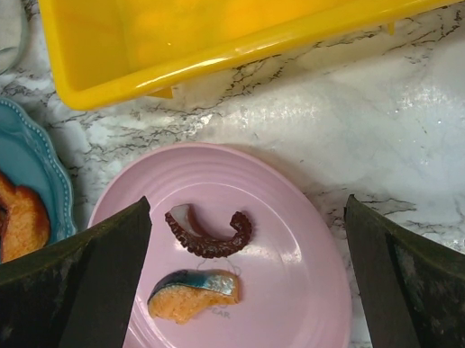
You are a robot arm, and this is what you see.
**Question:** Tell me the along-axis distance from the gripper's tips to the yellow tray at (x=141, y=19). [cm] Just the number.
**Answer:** 17.2

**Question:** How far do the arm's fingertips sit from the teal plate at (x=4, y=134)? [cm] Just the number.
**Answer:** 27.7

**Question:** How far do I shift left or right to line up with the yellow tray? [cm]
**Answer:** left: 8.2

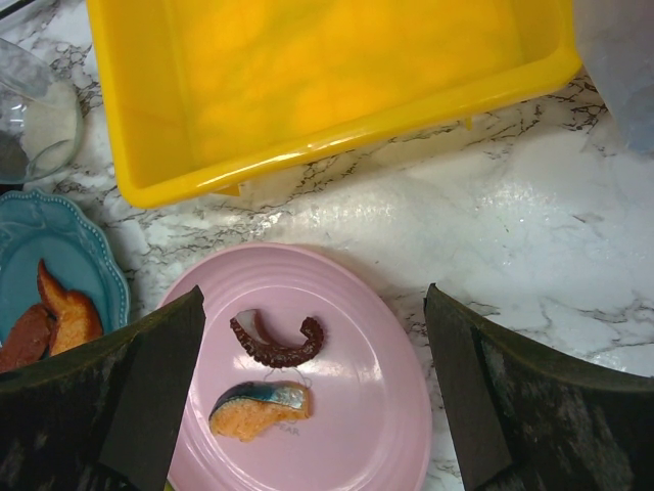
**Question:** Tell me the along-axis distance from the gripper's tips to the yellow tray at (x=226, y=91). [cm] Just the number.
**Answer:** 18.2

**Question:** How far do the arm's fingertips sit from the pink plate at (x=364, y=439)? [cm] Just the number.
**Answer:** 14.6

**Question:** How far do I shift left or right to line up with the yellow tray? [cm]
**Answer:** left: 6.5

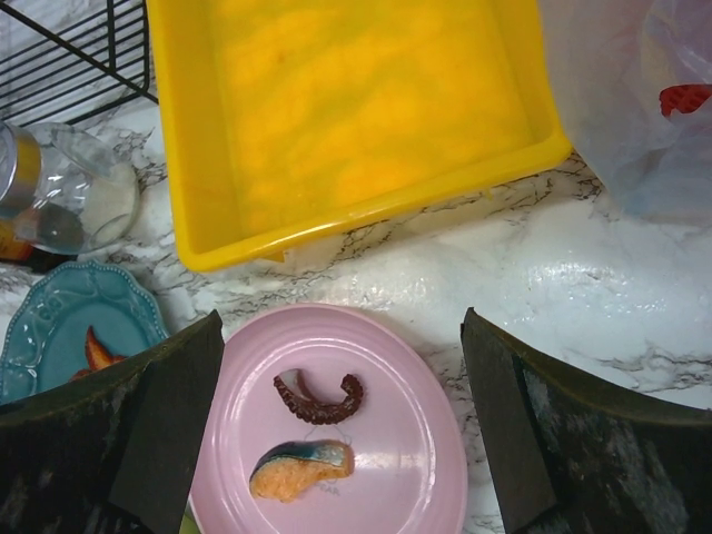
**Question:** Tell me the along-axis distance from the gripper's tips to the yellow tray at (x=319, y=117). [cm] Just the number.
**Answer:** 22.0

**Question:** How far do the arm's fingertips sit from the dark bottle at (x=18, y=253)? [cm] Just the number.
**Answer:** 35.0

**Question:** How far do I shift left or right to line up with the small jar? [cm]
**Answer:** left: 20.6

